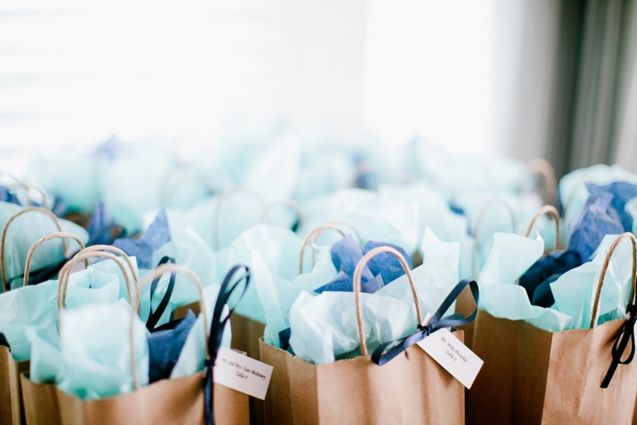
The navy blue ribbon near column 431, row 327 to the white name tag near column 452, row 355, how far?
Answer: 34 mm.
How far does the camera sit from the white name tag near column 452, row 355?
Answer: 542 mm.
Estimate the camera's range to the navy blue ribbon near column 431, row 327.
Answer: 532 mm.
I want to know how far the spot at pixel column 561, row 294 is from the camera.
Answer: 587 mm.
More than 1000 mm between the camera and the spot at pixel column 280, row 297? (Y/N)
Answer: N.
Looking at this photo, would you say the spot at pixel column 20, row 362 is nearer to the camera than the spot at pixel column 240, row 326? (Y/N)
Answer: Y.
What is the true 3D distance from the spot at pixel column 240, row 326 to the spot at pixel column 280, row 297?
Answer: 76 mm.
